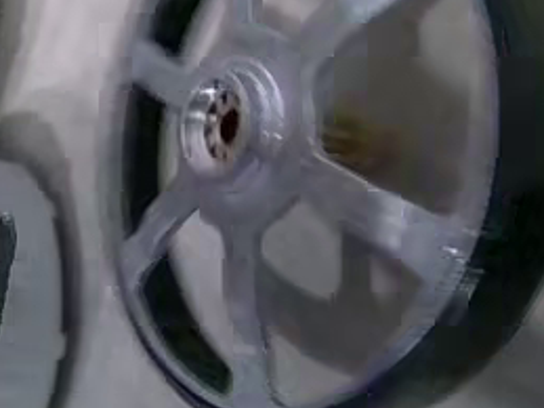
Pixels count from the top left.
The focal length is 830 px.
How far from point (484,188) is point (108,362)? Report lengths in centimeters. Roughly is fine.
13 cm.
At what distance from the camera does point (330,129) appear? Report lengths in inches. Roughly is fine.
5 in.
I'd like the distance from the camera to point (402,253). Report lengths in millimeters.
102 mm.
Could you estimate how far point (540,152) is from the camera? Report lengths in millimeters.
99 mm.
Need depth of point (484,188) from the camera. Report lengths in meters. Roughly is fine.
0.10 m.
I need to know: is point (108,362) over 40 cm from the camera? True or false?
False.
